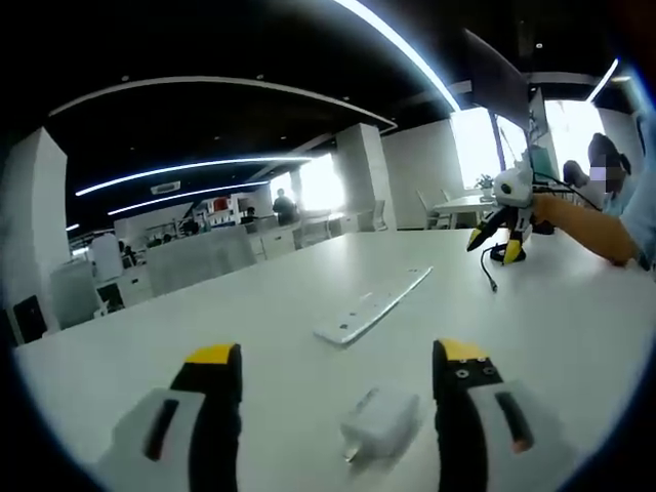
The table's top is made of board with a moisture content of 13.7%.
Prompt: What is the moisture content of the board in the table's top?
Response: 13.7%

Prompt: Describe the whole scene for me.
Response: A gripper with yellow-tipped black jaws is over a white table that holds a small white block and a long white strip. On the right, someone's arm reaches toward a second gripper with a cable near it. Behind the table is an open office with a black ceiling, bright strip lights, desks and a few people.

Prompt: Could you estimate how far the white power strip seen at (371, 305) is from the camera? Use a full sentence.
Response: Measured from the camera, the white power strip seen at (371, 305) is 0.3 m away.

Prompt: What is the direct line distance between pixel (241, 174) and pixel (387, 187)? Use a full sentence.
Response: The straight-line distance between pixel (241, 174) and pixel (387, 187) is 4.1 m.

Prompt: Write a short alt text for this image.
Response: Gripper's view of a white office table

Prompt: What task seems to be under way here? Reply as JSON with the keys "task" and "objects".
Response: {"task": "handling small electrical items on a table with grippers, possibly to plug one into another", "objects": ["white block-shaped plug or adapter", "long white strip", "cable with a dark connector"]}

